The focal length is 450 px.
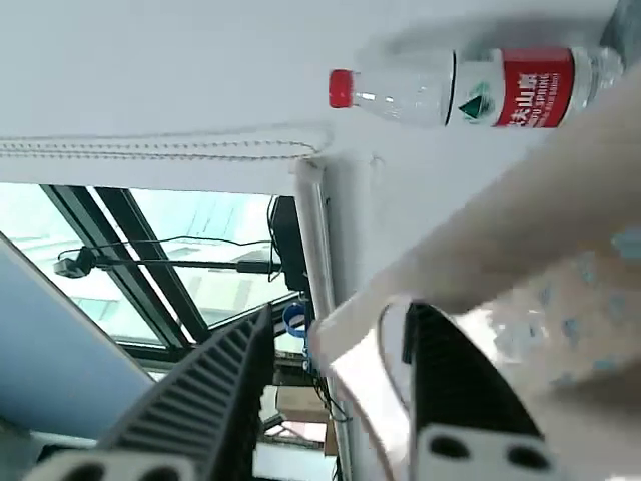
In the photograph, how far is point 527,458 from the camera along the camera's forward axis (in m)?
0.075

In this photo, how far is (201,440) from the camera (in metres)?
0.082

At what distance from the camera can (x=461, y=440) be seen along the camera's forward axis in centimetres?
7.7

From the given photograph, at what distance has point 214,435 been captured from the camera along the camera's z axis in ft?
0.274

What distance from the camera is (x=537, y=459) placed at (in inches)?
2.91

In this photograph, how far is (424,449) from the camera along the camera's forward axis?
7.5cm

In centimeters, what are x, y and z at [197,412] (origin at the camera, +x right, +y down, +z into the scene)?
(-2.2, 3.4, 8.9)

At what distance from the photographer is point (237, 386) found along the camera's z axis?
9.7 centimetres

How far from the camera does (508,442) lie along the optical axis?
0.250ft

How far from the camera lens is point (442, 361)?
0.103 metres
